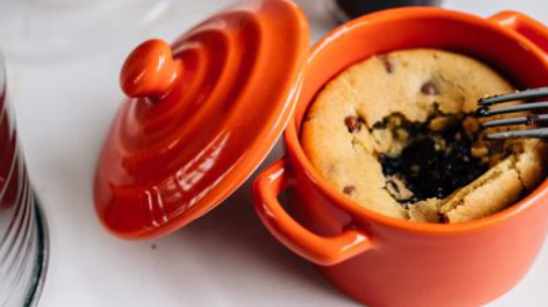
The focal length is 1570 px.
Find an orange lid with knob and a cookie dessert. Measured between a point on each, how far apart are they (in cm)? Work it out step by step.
Orange lid with knob: pixel (200, 117), depth ≈ 54.2 cm
Cookie dessert: pixel (420, 139), depth ≈ 56.7 cm
Difference in the image plane ≈ 7.9 cm
Depth difference = 56.7 - 54.2 = 2.5 cm
Distance = sqrt(difference in the image plane^2 + depth difference^2) = sqrt(7.9^2 + 2.5^2) = 8.3 cm
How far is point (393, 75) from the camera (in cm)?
57.6
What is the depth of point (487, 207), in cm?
52.9
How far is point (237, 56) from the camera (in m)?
0.552
